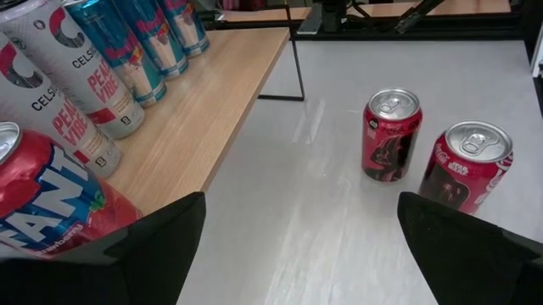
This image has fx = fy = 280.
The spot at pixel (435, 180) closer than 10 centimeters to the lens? no
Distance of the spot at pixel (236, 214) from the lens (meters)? 0.406 meters
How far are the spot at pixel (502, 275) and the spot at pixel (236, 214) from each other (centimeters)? 36.6 centimeters
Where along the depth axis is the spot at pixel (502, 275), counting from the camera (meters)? 0.062 meters
